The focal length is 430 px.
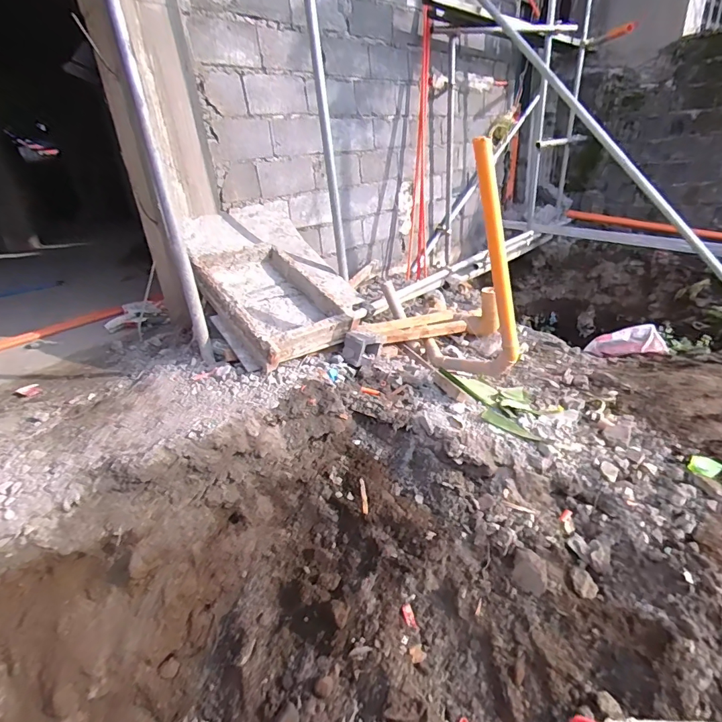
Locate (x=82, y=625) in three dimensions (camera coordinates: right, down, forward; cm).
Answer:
(-73.6, 69.9, 113.1)

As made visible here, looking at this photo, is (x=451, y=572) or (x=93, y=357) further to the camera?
(x=93, y=357)

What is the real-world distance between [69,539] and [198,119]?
169.9 centimetres

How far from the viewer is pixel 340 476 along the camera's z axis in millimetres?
1521

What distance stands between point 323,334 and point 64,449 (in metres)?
0.94

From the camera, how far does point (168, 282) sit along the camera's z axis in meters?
2.27

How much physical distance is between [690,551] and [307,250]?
6.502ft

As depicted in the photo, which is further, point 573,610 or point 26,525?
point 573,610

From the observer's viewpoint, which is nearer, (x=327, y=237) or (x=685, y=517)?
(x=685, y=517)

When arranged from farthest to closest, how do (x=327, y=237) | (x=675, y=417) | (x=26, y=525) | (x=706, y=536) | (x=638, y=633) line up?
(x=327, y=237), (x=675, y=417), (x=706, y=536), (x=638, y=633), (x=26, y=525)

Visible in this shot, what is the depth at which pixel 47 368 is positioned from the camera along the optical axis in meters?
1.95

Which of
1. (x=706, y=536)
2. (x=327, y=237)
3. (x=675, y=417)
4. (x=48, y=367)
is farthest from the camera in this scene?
(x=327, y=237)

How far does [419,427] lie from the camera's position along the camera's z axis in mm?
1596

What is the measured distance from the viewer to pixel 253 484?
4.538 ft

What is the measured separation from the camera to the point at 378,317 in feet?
8.20

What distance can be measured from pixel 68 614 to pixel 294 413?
810mm

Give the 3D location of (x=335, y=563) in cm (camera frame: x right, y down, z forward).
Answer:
(-8.2, 63.9, 135.4)

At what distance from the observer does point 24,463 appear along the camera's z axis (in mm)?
1192

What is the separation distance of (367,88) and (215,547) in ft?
8.35

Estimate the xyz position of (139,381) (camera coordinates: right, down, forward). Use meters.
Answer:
(-0.844, 0.078, 1.636)

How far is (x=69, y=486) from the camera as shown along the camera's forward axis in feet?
3.71

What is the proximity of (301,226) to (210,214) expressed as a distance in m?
0.58

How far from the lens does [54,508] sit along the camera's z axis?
111.9cm
